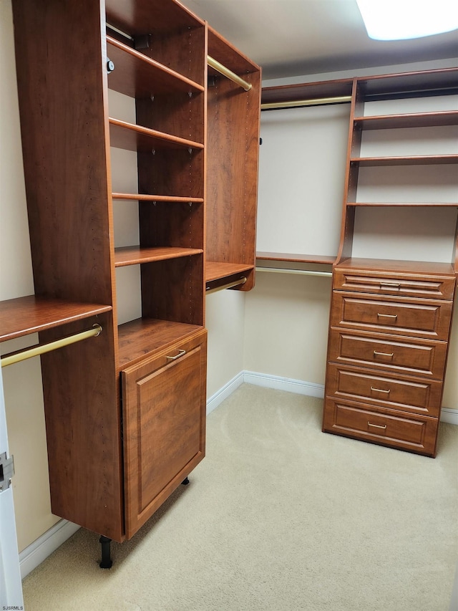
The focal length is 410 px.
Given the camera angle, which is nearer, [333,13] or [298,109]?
[333,13]

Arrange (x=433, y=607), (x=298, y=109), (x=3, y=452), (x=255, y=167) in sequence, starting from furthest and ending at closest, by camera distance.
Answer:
(x=298, y=109), (x=255, y=167), (x=433, y=607), (x=3, y=452)

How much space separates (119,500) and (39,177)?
47.0 inches

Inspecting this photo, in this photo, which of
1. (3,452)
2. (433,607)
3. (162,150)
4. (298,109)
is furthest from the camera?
(298,109)

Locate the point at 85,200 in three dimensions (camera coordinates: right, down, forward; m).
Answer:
(-0.47, -0.34, 1.33)

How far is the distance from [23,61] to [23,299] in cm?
79

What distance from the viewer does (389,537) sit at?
1826mm

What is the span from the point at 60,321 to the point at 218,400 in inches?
80.7

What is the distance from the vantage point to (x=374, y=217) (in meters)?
2.79

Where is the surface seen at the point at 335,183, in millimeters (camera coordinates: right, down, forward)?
(756, -865, 2883)

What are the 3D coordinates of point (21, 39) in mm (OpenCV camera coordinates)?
(-677, -870, 1333)

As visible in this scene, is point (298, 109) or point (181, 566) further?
point (298, 109)

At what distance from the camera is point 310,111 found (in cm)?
286

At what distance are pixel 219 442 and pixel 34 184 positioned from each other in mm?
1839

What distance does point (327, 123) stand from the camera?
9.29 ft

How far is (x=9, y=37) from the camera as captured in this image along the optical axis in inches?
52.5

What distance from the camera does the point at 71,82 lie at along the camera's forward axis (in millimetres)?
1278

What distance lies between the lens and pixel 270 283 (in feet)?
10.6

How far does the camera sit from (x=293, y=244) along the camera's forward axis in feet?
10.2

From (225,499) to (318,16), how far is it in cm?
243

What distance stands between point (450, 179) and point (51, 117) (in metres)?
2.34

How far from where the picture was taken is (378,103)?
8.64 ft

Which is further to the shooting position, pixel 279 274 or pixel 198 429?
pixel 279 274
